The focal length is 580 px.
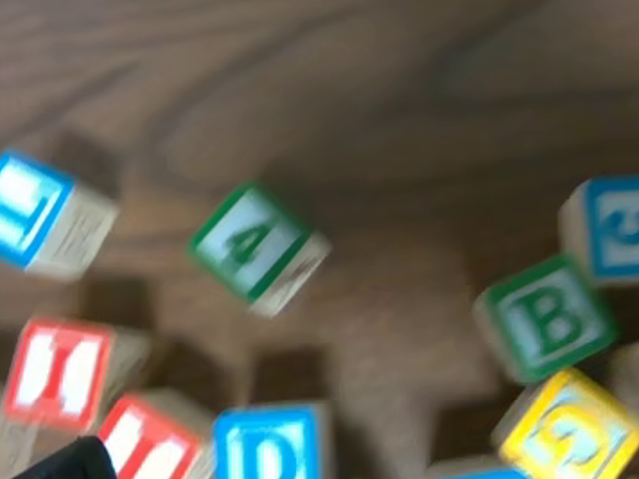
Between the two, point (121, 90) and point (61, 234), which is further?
point (121, 90)

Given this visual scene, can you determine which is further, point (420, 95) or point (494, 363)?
point (420, 95)

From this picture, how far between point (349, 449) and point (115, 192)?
13.0cm

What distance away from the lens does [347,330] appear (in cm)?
20.5

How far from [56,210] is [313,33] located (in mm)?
114

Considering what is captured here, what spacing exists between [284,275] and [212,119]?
0.261 ft

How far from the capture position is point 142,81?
0.24 m

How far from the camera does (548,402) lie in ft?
0.52

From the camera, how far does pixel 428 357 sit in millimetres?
197

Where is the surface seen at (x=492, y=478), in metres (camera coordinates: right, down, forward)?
(0.049, 0.068, 0.158)

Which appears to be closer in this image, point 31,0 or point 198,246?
point 198,246

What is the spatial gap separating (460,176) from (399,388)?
79mm

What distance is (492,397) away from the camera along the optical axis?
19.0 centimetres

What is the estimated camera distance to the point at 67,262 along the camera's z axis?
0.22 metres

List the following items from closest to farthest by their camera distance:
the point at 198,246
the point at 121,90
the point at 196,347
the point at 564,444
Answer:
the point at 564,444
the point at 198,246
the point at 196,347
the point at 121,90

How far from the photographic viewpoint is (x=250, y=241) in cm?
18.7

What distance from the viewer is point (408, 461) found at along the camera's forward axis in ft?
0.63

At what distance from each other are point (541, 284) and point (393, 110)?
89mm

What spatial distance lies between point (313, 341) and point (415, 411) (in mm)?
43

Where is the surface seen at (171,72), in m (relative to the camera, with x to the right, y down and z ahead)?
(-0.057, -0.065, 0.240)

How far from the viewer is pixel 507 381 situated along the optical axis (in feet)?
0.62

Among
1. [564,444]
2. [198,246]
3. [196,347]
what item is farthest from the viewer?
[196,347]

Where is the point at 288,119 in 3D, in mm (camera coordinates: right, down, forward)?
(-11, -46, 227)
